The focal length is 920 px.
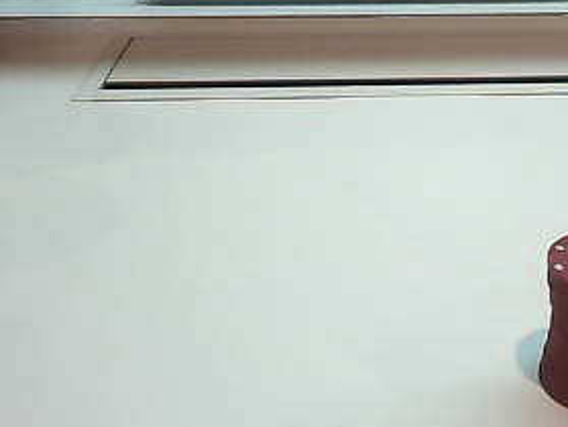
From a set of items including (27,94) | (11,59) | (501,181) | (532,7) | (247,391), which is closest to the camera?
(247,391)

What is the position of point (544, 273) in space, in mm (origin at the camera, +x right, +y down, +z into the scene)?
(114, 27, 399)

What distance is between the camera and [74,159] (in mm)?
518

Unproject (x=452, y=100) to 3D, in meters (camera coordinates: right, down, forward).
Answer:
(0.103, -0.069, 0.559)

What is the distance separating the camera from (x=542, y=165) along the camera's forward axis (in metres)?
0.48

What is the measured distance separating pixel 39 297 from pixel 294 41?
30.9 centimetres

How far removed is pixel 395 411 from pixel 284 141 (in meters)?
0.22

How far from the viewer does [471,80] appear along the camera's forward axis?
58.6cm

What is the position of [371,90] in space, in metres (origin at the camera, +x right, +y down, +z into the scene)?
(0.054, -0.077, 0.577)

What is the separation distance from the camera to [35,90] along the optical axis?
1.969 ft

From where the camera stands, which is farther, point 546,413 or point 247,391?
point 247,391

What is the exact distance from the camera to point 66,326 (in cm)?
39.4

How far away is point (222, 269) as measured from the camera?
0.42 m

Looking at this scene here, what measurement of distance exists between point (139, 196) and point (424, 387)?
7.78 inches

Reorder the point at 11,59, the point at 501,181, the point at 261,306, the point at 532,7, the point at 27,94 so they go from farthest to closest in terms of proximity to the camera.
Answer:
the point at 532,7, the point at 11,59, the point at 27,94, the point at 501,181, the point at 261,306

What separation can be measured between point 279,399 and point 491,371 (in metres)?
0.08

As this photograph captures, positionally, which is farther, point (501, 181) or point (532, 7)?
point (532, 7)

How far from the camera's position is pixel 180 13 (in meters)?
0.72

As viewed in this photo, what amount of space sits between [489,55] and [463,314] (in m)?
0.29

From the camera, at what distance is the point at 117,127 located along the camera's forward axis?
551 millimetres

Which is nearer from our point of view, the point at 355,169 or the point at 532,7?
the point at 355,169

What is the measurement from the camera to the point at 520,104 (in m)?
0.55

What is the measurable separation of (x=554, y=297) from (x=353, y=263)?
11.7 cm
